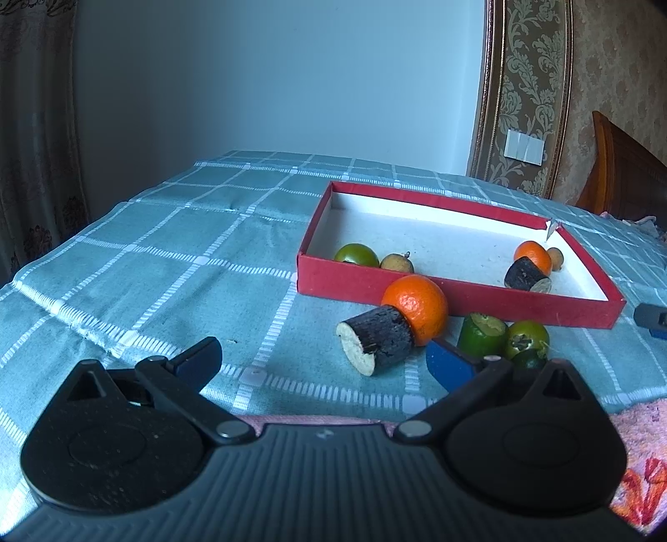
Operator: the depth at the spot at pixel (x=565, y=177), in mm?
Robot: ~919 millimeters.
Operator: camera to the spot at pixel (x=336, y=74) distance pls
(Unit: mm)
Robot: ~740 millimeters.
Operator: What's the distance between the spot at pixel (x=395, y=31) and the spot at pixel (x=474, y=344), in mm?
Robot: ~879 millimeters.
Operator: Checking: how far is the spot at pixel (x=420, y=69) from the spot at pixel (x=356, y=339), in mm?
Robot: ~878 millimeters.
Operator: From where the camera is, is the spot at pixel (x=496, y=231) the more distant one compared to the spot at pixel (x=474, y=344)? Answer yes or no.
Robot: Yes.
